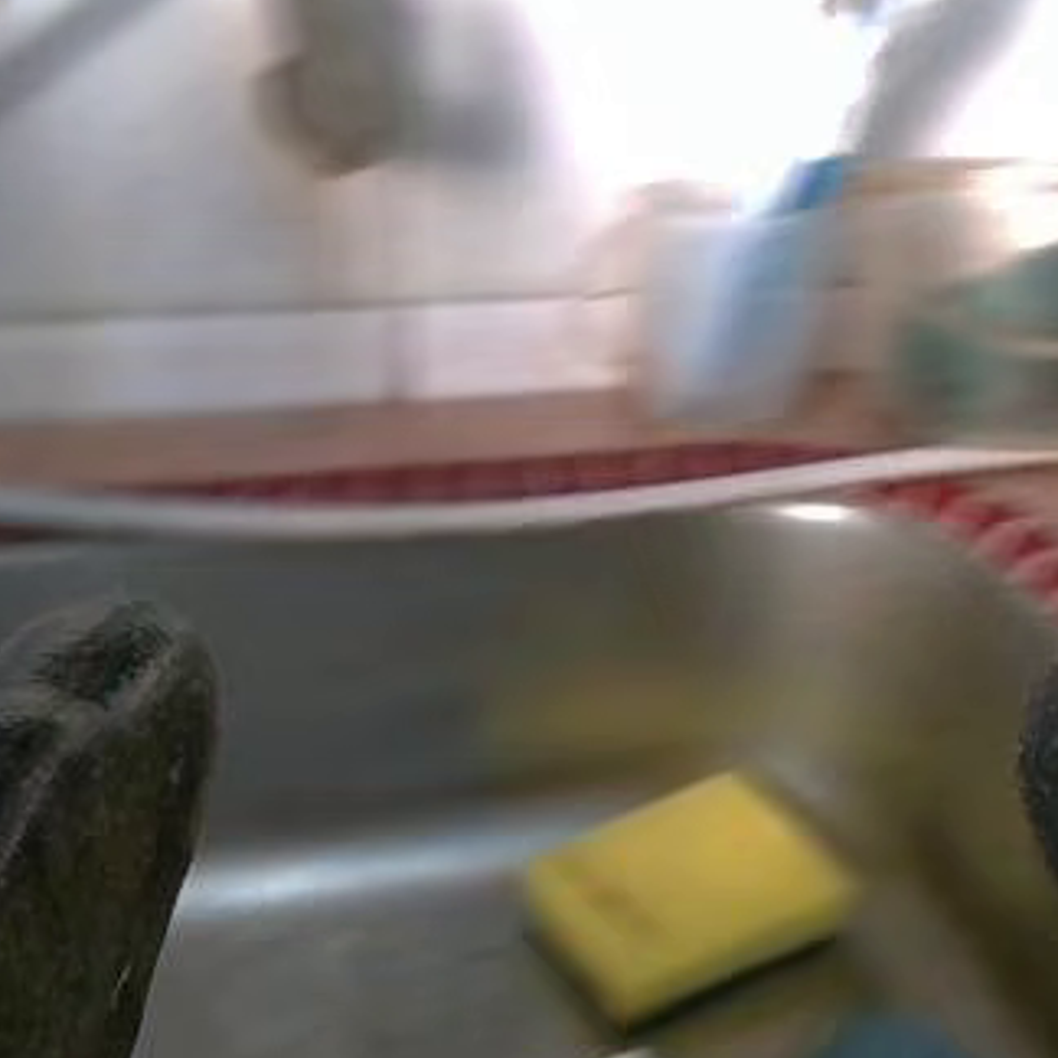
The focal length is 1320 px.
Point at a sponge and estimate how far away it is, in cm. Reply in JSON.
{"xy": [700, 886], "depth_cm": 45.0}
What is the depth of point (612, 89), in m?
0.466
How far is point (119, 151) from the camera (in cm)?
43.7
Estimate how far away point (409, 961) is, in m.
0.450
